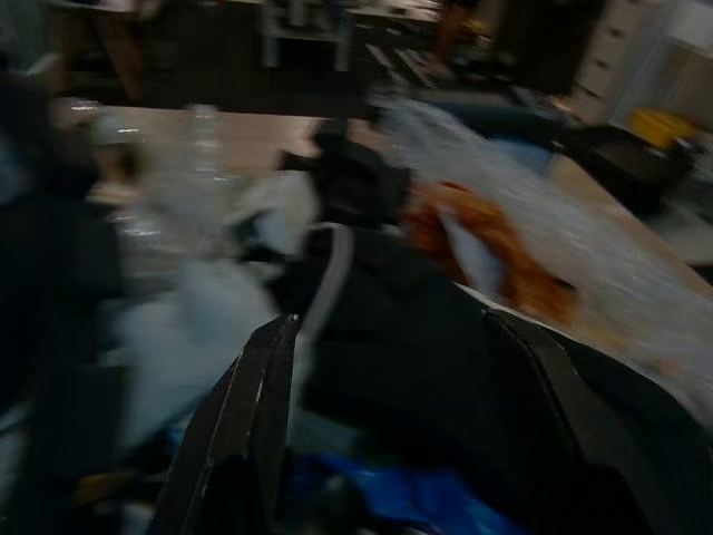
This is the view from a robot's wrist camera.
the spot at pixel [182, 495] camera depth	62 millimeters
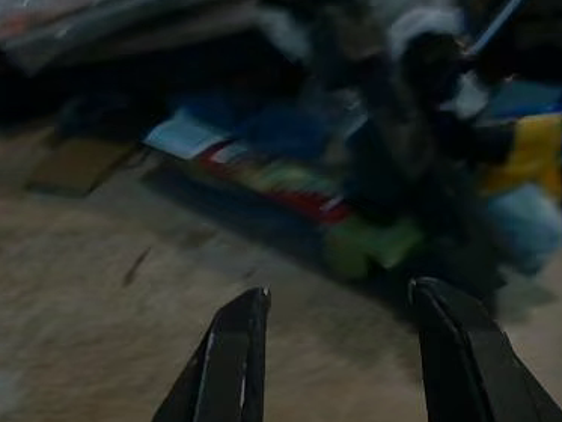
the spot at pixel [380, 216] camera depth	242 millimeters
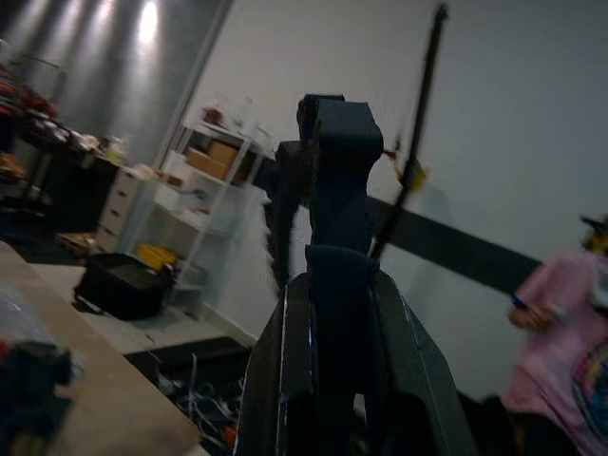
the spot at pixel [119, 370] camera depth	524 millimeters
